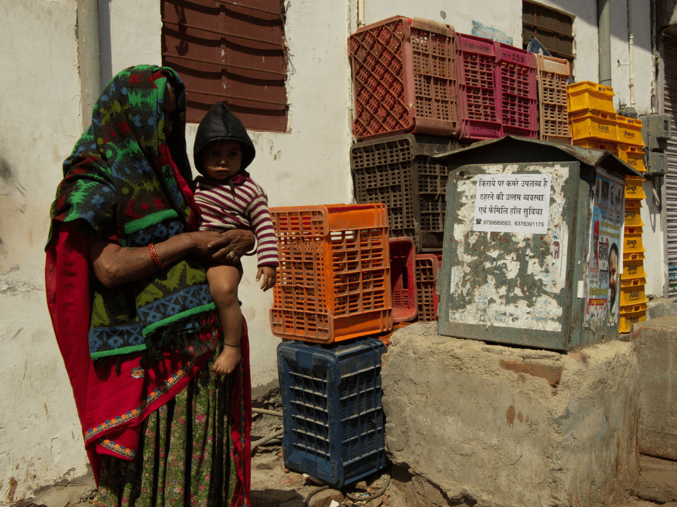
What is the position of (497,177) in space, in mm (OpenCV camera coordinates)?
(864, -413, 2910)

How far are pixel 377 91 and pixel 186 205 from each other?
9.70 feet

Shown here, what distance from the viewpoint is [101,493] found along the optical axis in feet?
6.05

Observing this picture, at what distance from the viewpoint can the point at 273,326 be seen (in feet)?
11.7

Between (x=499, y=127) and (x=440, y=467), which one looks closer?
(x=440, y=467)

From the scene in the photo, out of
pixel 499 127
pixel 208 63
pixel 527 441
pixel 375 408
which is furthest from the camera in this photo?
pixel 499 127

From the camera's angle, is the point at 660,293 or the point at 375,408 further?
the point at 660,293

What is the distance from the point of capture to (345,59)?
4.75m

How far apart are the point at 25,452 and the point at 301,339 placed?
1.68 metres

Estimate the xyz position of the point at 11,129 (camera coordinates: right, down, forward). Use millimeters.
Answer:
(-1849, -699, 3024)

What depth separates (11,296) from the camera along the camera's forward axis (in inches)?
119

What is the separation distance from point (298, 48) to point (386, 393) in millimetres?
2886

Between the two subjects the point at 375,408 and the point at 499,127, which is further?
the point at 499,127

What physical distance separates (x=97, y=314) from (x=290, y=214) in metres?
1.77

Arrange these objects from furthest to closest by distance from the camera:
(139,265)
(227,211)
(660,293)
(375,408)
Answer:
1. (660,293)
2. (375,408)
3. (227,211)
4. (139,265)

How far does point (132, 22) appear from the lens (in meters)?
3.55

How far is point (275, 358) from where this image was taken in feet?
14.0

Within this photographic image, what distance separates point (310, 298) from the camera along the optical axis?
132 inches

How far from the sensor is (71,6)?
3246 millimetres

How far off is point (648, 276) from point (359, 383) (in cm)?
590

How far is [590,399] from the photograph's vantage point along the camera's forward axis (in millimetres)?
2687

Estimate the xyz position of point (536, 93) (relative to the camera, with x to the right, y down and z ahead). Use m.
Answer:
(1.89, -1.53, 5.09)

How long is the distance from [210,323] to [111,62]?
92.2 inches
